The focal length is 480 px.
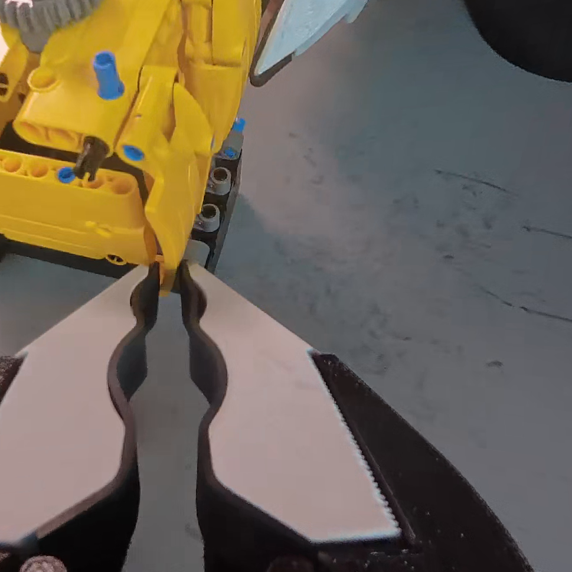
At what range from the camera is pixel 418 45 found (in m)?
0.265

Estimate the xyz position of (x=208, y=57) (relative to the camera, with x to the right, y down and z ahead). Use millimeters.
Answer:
(-22, -61, 131)

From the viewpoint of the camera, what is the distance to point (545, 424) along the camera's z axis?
184 mm

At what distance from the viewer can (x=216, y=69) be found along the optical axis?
0.433ft

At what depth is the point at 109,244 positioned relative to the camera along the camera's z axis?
12.8cm

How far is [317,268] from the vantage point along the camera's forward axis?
0.656ft

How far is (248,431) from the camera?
0.079 m

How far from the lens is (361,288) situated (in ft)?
0.651

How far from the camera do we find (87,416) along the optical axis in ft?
0.248

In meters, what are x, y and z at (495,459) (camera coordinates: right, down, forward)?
(0.066, 0.059, 0.176)

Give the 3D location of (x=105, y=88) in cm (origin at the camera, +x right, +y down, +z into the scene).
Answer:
(-3.8, -4.1, 9.5)

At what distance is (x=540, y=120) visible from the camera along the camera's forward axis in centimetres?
25.0
